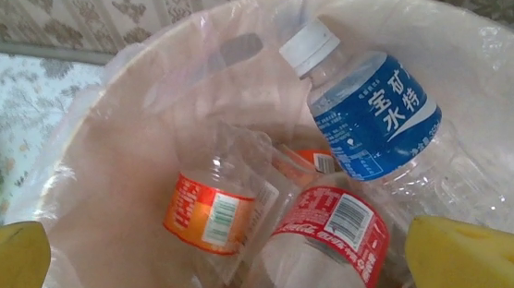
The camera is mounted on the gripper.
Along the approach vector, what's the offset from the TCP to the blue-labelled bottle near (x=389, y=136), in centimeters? 8.7 centimeters
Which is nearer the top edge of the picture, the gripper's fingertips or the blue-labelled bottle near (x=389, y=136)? the blue-labelled bottle near (x=389, y=136)
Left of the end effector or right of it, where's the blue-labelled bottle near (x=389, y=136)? right
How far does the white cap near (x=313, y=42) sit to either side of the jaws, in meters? right: 0.050 meters
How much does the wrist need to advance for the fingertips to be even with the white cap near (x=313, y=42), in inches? 4.9 inches
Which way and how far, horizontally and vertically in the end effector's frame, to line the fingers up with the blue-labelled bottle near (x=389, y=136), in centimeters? right: 8.4 centimeters and down: 2.3 centimeters
